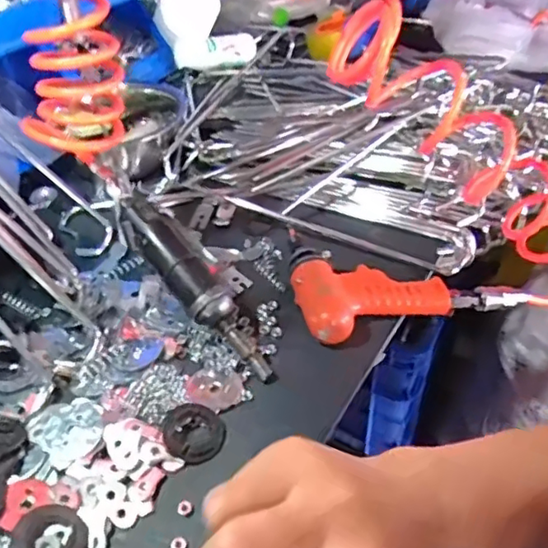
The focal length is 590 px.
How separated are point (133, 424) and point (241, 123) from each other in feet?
1.603

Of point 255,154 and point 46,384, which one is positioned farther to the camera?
point 255,154

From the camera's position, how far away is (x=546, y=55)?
1026mm

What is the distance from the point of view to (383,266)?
652 mm

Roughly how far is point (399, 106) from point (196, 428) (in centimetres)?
45.7

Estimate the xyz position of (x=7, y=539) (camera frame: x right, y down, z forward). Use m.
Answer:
(-0.182, 0.181, 0.401)

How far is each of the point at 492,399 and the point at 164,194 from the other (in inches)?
20.25

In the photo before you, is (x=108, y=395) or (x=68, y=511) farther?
(x=108, y=395)

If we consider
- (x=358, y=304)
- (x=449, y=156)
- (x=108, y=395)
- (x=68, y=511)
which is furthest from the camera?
(x=449, y=156)

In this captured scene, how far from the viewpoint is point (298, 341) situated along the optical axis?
1.824 ft

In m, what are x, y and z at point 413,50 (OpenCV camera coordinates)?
(0.229, -0.368, 0.976)

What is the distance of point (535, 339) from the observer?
0.705m

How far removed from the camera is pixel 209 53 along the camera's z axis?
1018 mm

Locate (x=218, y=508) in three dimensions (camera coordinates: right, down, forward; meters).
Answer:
(-0.022, 0.094, 0.238)

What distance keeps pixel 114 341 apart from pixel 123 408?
0.249 feet

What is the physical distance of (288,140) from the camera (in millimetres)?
756

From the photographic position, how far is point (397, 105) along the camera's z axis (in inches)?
28.20

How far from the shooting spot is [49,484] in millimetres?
445

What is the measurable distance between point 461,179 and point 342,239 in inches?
6.04

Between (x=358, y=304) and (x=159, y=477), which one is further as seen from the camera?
(x=358, y=304)

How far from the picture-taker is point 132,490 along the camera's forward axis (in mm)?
443

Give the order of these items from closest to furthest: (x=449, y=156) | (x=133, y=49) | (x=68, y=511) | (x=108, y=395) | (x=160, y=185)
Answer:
(x=68, y=511) → (x=108, y=395) → (x=449, y=156) → (x=160, y=185) → (x=133, y=49)

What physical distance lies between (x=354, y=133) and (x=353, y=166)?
0.143ft
